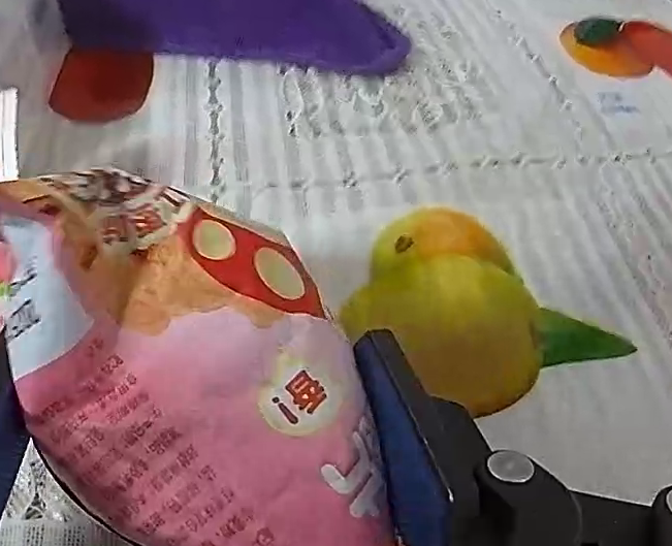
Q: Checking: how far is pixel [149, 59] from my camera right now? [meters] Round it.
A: 0.22 meters
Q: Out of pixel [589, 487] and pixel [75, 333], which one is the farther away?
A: Pixel [589, 487]
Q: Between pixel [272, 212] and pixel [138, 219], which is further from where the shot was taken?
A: Pixel [272, 212]
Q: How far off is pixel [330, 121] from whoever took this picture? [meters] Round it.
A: 0.20 meters
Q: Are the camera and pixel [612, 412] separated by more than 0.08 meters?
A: Yes
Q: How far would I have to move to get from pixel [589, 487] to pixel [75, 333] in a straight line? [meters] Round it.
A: 0.11 meters
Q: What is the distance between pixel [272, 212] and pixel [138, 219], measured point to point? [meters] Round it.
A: 0.08 meters
